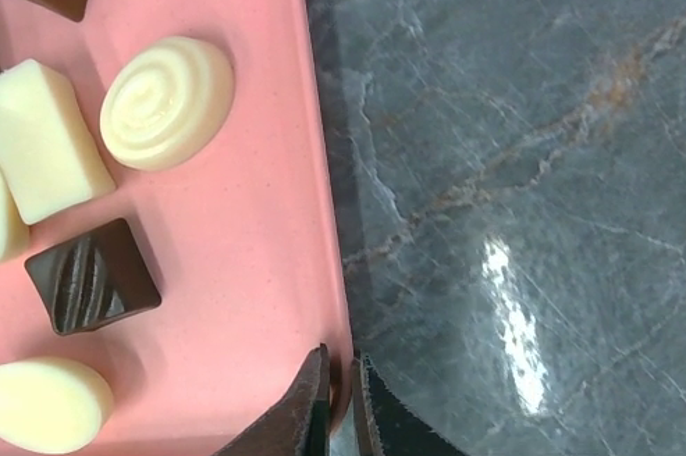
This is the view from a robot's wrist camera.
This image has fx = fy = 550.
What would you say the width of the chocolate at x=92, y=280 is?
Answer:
about 27 millimeters
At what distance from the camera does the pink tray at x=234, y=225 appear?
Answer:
about 146 millimeters
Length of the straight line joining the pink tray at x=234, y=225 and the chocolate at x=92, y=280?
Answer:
about 39 millimeters
